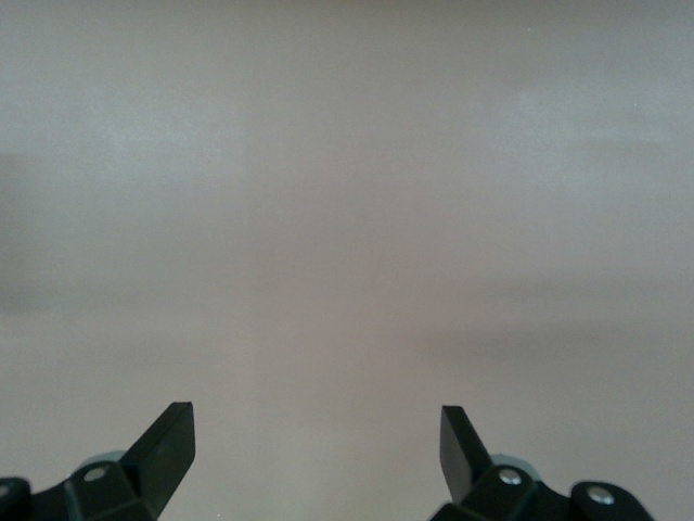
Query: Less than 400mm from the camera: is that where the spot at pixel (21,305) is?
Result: No.
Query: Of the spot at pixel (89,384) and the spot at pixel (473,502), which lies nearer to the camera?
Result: spot at pixel (473,502)
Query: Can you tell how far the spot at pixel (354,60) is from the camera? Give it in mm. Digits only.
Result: 525
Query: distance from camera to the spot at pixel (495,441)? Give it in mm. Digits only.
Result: 610
